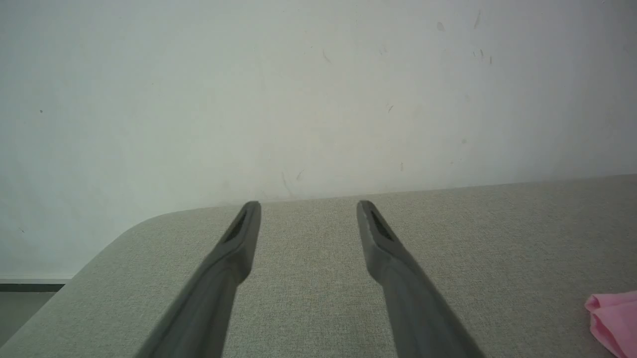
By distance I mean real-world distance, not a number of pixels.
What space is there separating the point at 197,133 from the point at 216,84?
4.31 inches

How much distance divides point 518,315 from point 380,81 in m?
0.377

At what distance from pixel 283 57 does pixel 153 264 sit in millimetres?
375

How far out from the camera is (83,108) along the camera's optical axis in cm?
47.9

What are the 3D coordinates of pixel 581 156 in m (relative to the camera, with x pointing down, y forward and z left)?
(-0.033, 0.477, -0.547)

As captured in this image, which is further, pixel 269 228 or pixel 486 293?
pixel 269 228

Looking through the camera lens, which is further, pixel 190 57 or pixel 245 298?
pixel 190 57

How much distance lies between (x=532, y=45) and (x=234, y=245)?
0.559 metres

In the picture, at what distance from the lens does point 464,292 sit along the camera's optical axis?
21.1 centimetres

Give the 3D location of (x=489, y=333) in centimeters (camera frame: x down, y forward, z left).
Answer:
(12.2, 17.8, -13.1)

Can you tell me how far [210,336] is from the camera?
0.058 m

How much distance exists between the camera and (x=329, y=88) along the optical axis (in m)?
0.446

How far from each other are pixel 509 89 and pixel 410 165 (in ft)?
0.723

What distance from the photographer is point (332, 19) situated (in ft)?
1.300

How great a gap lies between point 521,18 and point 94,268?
2.475 ft

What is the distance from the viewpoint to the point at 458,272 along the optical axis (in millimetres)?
232

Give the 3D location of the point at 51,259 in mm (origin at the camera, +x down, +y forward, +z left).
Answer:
(263, 688, 793)

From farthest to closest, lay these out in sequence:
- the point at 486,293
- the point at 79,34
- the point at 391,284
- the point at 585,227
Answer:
the point at 79,34 > the point at 585,227 > the point at 486,293 > the point at 391,284

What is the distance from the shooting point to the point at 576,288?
0.194m

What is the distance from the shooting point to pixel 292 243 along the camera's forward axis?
30.5 cm

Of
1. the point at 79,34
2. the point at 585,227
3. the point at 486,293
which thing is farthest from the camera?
the point at 79,34

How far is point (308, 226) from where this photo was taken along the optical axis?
1.082ft

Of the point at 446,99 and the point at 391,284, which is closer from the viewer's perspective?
the point at 391,284
